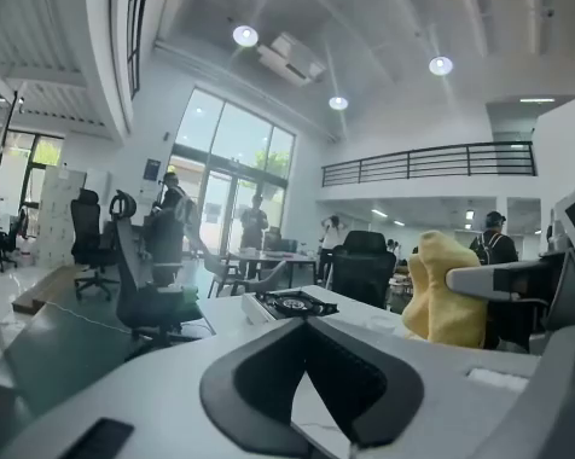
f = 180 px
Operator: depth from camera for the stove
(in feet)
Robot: Close to 1.9 feet.
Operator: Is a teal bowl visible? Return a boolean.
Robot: false
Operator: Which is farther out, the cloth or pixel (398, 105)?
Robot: I think pixel (398, 105).
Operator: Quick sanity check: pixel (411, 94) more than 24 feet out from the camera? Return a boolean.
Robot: false
